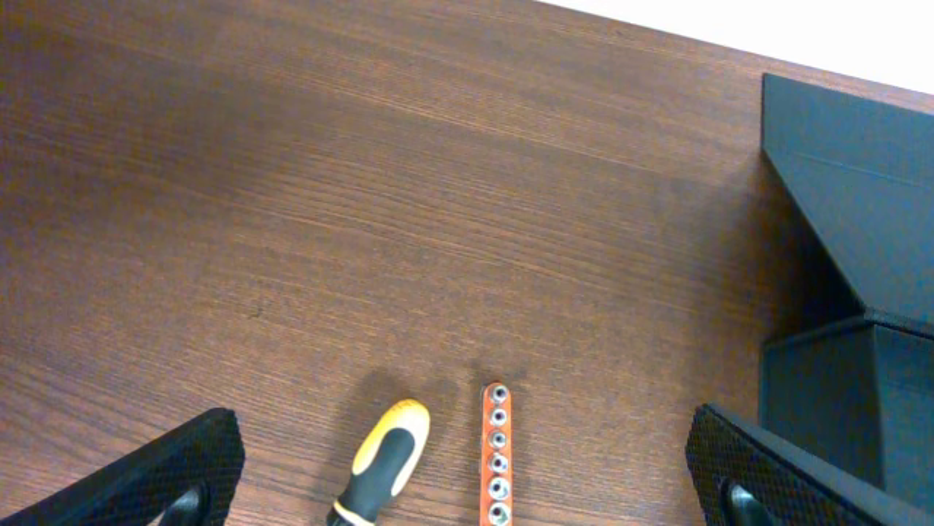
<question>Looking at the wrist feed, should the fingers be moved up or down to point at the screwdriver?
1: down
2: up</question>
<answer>1</answer>
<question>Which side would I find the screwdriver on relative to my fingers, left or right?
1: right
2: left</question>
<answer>2</answer>
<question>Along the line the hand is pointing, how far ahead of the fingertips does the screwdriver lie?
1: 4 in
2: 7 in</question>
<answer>1</answer>
